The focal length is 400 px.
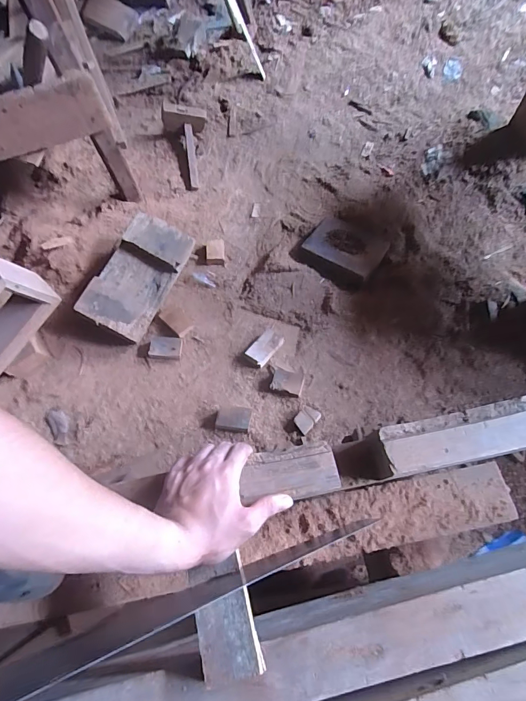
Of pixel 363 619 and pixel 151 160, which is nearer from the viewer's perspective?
pixel 363 619

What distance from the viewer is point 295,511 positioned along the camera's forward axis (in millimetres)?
480

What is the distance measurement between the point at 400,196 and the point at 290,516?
94.2 cm

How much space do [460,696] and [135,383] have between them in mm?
773

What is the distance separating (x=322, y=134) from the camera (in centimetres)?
125.5

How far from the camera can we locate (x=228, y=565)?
35.8cm

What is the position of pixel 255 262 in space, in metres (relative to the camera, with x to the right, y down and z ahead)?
(-0.020, -0.231, 1.041)

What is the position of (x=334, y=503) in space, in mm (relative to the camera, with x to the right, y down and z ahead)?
(87, 186, 482)

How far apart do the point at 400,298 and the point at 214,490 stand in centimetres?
75.6

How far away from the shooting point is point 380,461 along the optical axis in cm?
46.5

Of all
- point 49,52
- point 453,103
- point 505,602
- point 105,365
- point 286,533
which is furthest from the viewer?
point 453,103

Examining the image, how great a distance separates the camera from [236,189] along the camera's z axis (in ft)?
3.804

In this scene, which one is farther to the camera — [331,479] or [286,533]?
[286,533]

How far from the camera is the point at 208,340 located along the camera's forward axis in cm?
95.9

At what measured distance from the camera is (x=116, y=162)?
3.179 feet

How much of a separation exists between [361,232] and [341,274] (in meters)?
0.148

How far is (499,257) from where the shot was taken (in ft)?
3.358

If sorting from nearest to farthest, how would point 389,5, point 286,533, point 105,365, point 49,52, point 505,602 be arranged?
1. point 505,602
2. point 286,533
3. point 49,52
4. point 105,365
5. point 389,5

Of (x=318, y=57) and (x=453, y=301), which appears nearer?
(x=453, y=301)

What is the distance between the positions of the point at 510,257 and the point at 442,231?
18.1 cm

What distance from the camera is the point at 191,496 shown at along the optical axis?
1.180 ft

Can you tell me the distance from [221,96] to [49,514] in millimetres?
1453

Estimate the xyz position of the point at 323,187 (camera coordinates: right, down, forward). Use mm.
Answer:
(170, -462, 1127)
